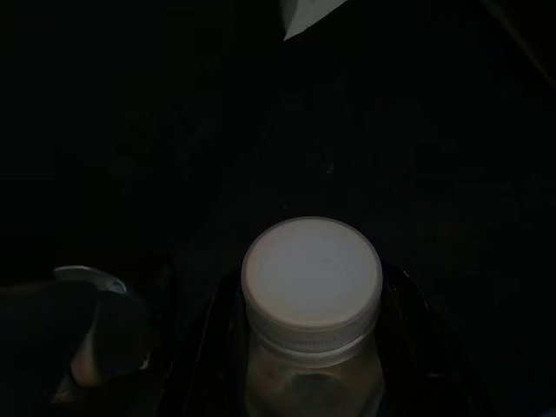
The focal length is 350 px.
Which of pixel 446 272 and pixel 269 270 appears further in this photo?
pixel 446 272

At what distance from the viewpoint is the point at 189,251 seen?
0.595 m

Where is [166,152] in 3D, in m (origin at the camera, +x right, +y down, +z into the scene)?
(-0.191, -0.089, 0.601)

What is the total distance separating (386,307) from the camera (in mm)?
83

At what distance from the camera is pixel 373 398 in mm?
89

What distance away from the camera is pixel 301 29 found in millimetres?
645

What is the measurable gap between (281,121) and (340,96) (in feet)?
0.391

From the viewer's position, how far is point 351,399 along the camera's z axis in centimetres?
8.6

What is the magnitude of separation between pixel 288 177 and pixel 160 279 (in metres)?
0.271

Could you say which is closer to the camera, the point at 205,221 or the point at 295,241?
the point at 295,241

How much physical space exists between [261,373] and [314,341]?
0.020 m

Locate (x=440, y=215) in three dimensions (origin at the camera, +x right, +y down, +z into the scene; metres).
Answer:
(0.291, 0.019, 0.628)

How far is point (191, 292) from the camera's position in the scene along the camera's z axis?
585 millimetres

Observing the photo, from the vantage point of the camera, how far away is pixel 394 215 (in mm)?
622

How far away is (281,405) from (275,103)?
58.3cm

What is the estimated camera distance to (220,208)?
23.78 inches

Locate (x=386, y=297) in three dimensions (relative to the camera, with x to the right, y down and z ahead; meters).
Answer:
(0.026, 0.022, 0.084)

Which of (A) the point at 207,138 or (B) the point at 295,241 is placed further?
(A) the point at 207,138

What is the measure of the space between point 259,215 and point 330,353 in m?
0.533

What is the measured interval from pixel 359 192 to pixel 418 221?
11.7 centimetres

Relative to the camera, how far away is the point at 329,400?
0.087 meters
